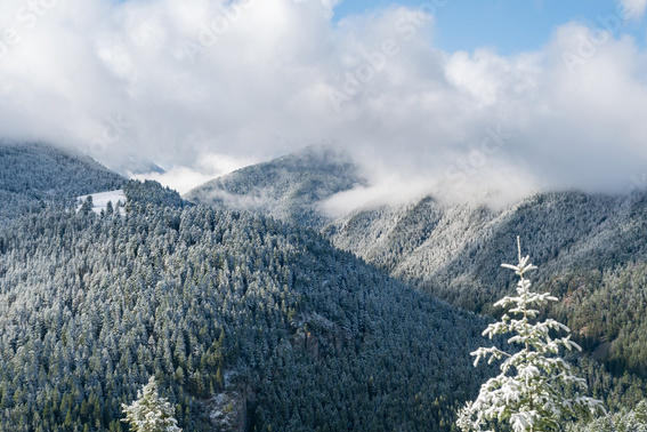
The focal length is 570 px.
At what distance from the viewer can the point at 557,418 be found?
45.3 ft

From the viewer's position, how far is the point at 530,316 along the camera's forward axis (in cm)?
1475

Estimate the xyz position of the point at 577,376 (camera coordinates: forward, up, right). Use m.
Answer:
(14.99, -4.19, 6.62)

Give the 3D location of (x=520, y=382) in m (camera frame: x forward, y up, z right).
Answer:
(13.63, -3.95, 4.68)

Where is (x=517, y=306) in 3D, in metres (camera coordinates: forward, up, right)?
(14.31, -2.26, 4.81)

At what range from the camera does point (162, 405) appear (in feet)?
67.8

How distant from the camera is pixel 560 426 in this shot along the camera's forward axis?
559 inches

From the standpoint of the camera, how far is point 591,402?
46.9 ft

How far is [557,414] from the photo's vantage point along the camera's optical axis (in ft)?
45.2

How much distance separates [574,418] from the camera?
14480 mm

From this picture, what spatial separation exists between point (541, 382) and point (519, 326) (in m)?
1.37

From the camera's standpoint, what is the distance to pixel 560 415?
13953 mm

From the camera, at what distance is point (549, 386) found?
13.7 metres
